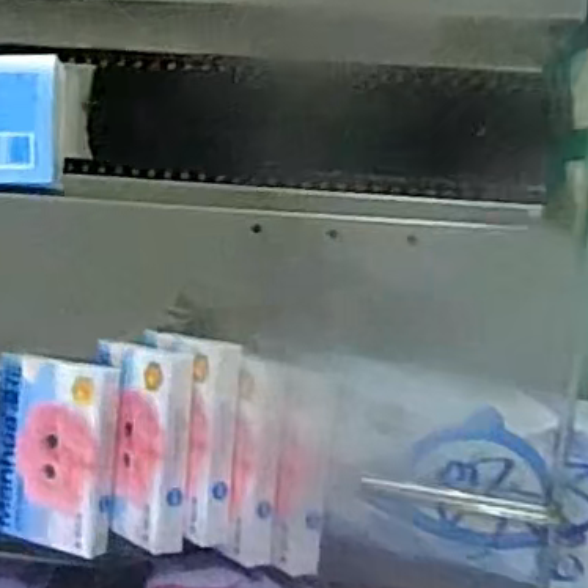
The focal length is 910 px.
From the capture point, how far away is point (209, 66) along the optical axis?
0.673 m

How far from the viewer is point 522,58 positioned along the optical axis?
2.159ft

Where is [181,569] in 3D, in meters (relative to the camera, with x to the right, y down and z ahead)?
(-0.068, 0.165, 0.545)

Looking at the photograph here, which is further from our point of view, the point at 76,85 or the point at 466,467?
the point at 76,85

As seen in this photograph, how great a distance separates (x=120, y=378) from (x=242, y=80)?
252 millimetres

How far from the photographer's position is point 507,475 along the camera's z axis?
1.759ft

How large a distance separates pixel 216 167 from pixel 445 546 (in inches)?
12.33

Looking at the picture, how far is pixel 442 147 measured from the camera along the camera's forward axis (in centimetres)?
68.4

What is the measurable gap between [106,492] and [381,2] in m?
0.386

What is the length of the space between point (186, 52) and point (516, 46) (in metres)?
0.228

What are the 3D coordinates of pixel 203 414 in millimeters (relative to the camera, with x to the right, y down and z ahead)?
(-54, 71, 536)

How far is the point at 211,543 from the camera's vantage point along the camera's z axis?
1.752 feet

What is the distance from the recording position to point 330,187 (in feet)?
2.268

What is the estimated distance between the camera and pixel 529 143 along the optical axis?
673 mm

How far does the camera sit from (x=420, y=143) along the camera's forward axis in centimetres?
68.4

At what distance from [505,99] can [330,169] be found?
0.418 ft

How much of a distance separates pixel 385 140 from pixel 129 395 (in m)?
0.276

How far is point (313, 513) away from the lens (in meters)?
0.536

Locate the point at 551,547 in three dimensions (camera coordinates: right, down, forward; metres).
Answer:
(0.137, 0.139, 0.537)
